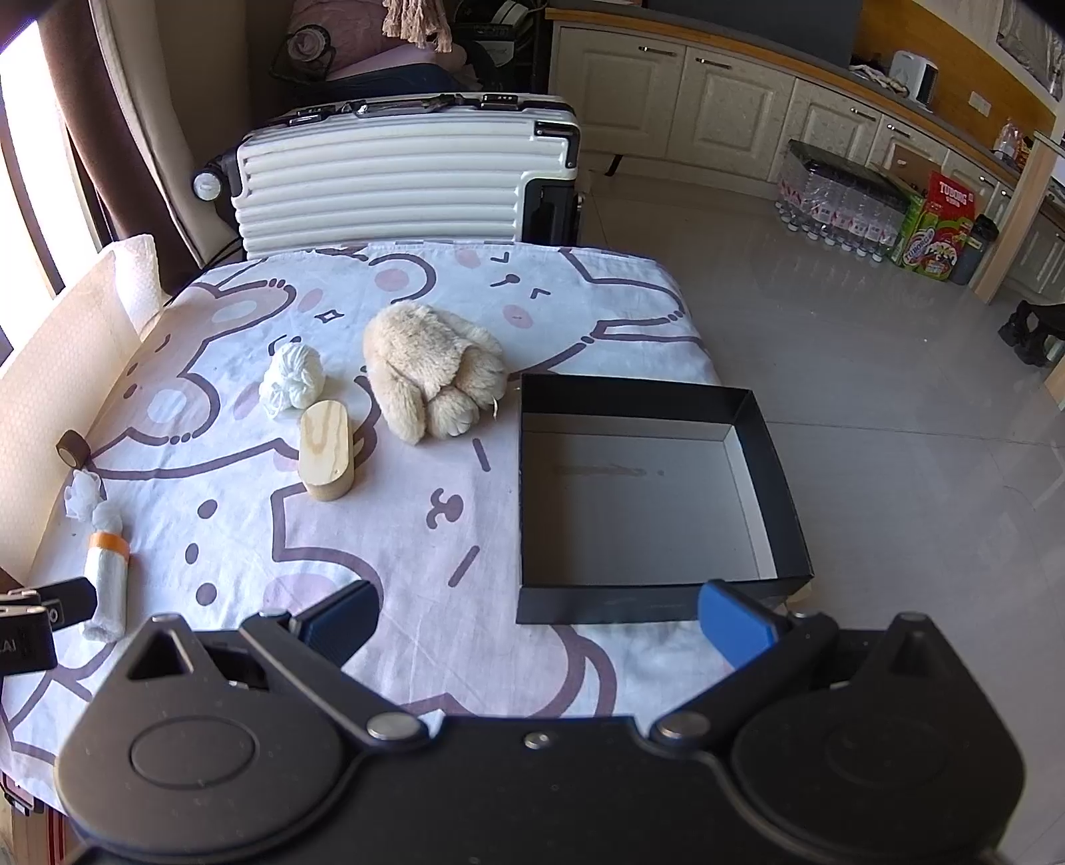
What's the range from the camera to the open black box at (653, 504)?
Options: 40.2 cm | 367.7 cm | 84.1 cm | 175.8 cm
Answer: 40.2 cm
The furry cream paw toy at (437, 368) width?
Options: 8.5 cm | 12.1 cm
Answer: 12.1 cm
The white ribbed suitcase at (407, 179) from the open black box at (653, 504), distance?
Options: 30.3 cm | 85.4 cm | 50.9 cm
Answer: 50.9 cm
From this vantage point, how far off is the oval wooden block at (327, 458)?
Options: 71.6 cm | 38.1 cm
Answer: 38.1 cm
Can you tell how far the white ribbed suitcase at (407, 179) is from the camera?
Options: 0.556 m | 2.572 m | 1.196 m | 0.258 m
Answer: 0.556 m
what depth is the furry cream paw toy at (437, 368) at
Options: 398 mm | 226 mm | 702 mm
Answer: 398 mm
